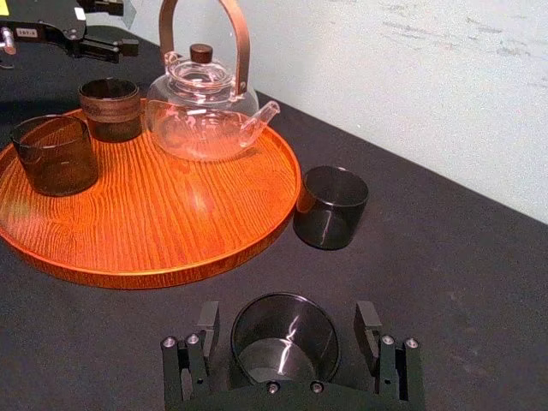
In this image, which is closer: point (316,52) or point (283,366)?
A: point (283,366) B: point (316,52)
A: point (283,366)

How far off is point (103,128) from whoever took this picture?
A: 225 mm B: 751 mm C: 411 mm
C: 411 mm

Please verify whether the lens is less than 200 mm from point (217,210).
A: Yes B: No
B: No

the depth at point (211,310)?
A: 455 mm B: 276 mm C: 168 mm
C: 168 mm

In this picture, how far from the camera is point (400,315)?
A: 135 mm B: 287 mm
B: 287 mm

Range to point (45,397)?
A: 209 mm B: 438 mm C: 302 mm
A: 209 mm

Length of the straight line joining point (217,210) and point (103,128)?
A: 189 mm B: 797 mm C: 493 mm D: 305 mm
A: 189 mm

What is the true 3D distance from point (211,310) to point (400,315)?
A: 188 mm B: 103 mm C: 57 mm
A: 188 mm

